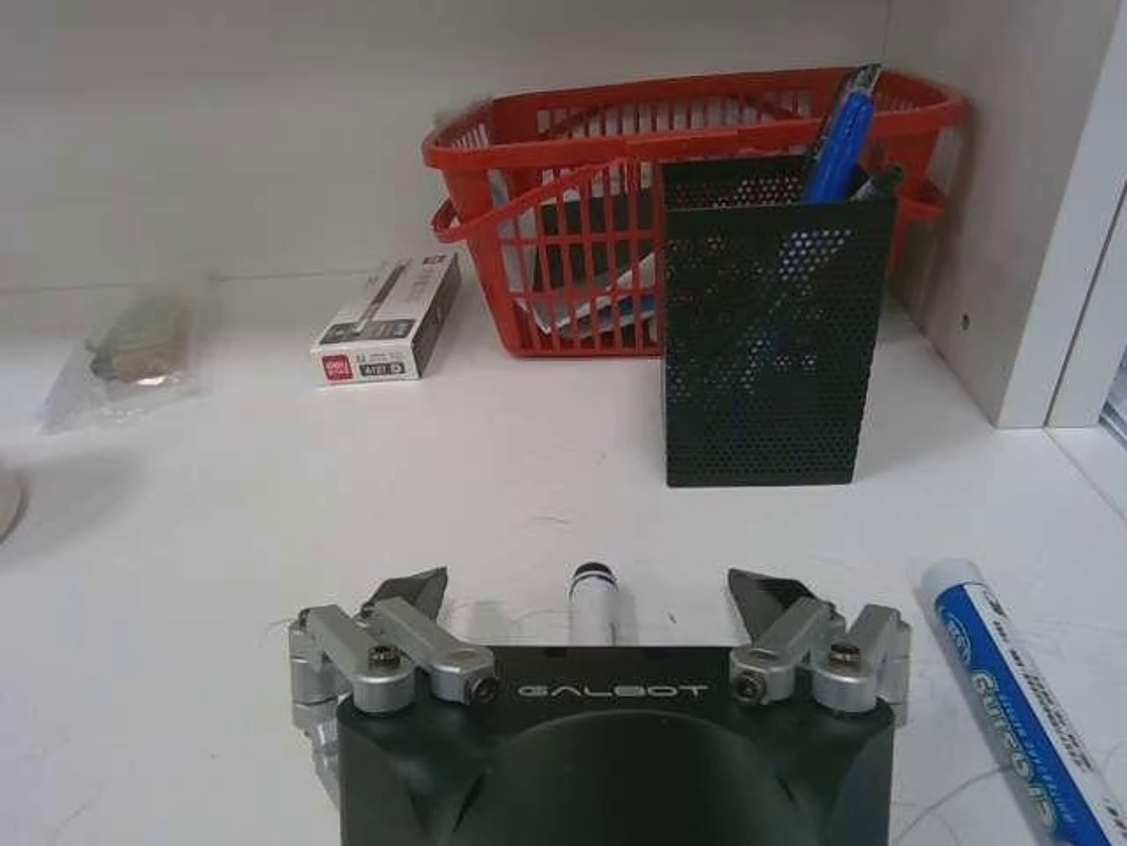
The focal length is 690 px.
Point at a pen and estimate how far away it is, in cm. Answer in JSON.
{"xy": [594, 608], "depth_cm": 21.3}
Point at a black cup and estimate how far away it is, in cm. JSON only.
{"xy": [761, 318], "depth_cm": 23.2}
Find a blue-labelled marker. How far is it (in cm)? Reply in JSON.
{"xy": [1004, 677], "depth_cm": 17.2}
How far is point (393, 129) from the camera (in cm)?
47.4
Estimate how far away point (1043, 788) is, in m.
0.154
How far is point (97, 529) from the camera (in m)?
0.288
